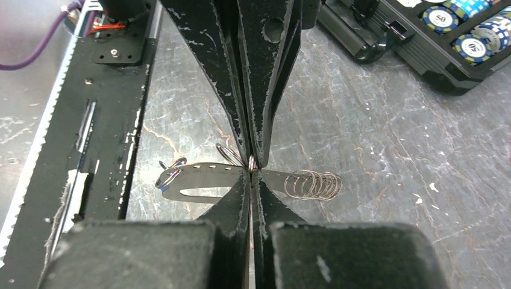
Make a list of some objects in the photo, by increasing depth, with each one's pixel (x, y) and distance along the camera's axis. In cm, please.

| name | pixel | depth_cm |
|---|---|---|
| blue poker chip | [497, 35] | 29.5 |
| blue poker chip | [473, 49] | 30.2 |
| blue poker chip | [442, 20] | 31.3 |
| black plastic case | [401, 29] | 31.7 |

